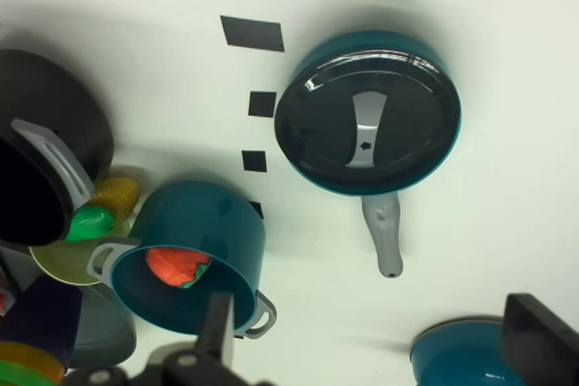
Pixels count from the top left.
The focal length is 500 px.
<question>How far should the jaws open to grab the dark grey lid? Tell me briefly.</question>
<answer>Maybe 11.3 cm.</answer>
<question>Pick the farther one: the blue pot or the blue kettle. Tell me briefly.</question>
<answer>The blue kettle is further.</answer>
